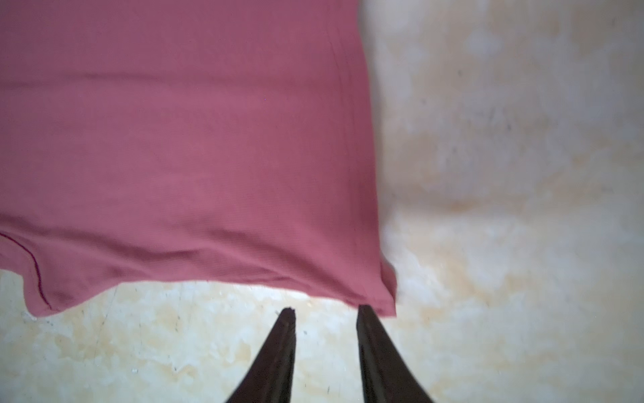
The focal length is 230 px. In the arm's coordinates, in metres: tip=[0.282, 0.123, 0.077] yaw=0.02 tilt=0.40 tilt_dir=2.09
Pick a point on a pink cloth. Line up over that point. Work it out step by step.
Pink cloth: pixel (186, 141)
Spot straight below the gripper: (342, 261)
Offset right in the picture ≈ -0.111 m
Offset up in the picture ≈ 0.078 m
Picture right, in the arm's axes = (cos(yaw), sin(yaw)) = (cos(0.02), sin(0.02)) = (1.000, 0.020)
Picture up, in the arm's axes = (-sin(yaw), cos(yaw)) = (-0.020, 1.000)
Move = offset right × picture right + offset up × picture up = -0.111 × (1.000, 0.020) + 0.078 × (-0.020, 1.000) = (-0.113, 0.076) m
Target = tip + move = (0.282, 0.123) + (-0.113, 0.076) = (0.169, 0.199) m
Length of the move = √((-0.113)² + 0.076²) = 0.136 m
Lined up to begin with (within 0.02 m)? 0.136 ≥ 0.02, so no
